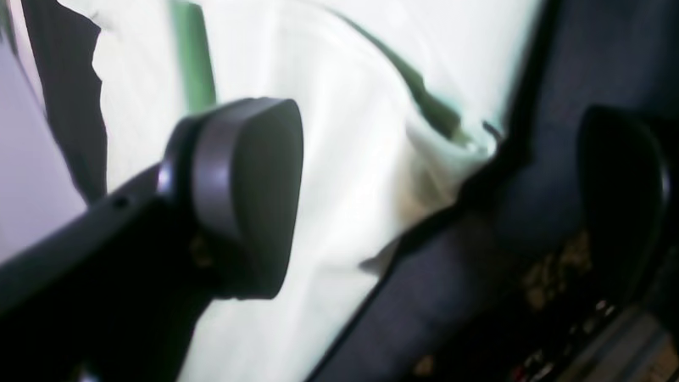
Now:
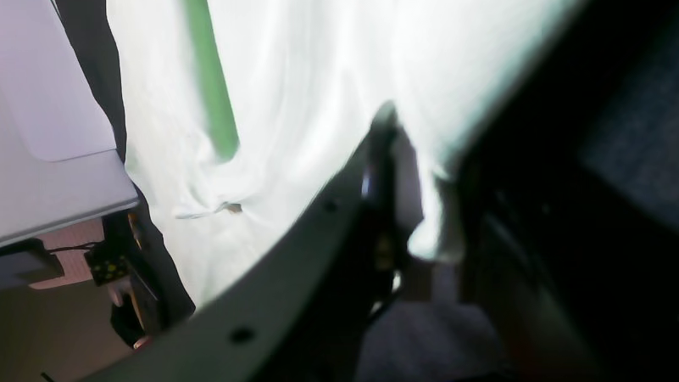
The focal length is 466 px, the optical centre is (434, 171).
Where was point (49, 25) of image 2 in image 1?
[30, 121]
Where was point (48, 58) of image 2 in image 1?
[27, 151]
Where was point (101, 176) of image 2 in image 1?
hidden
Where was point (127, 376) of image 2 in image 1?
on the gripper
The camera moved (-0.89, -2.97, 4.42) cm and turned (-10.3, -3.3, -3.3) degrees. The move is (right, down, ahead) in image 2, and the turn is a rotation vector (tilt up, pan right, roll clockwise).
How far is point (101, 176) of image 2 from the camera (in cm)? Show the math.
Match in image 1: hidden, so can't triangulate
Depth ≈ 69.5 cm
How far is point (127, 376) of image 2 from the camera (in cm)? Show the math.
Match in image 1: it moves with the camera, so can't triangulate
Depth ≈ 5.2 cm
